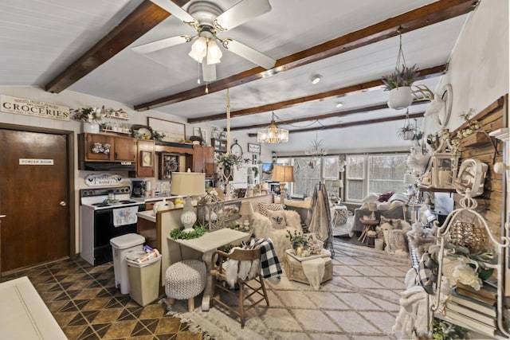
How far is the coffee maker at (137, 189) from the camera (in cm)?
437.5
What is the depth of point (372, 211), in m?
4.457
